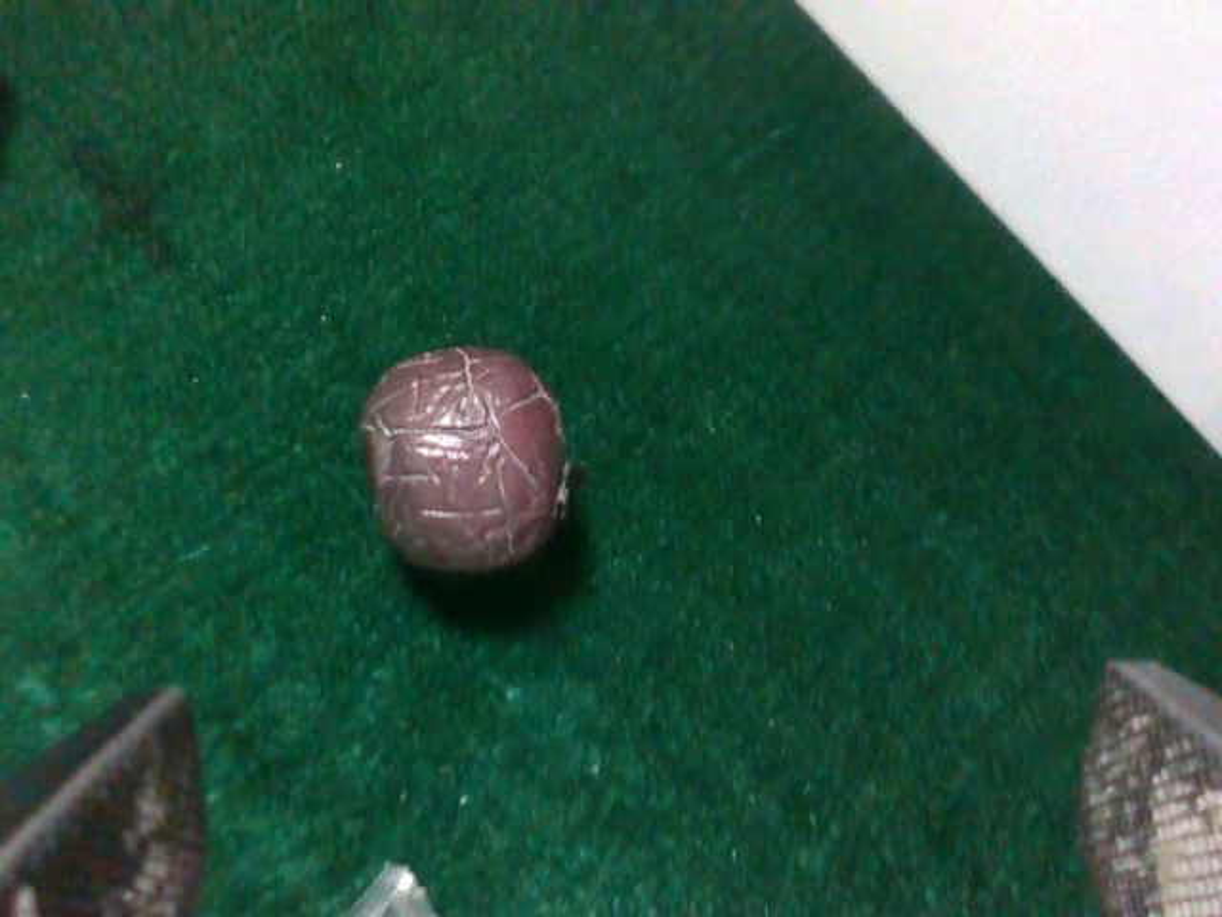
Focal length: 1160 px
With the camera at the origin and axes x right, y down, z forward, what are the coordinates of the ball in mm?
-37, 0, 280

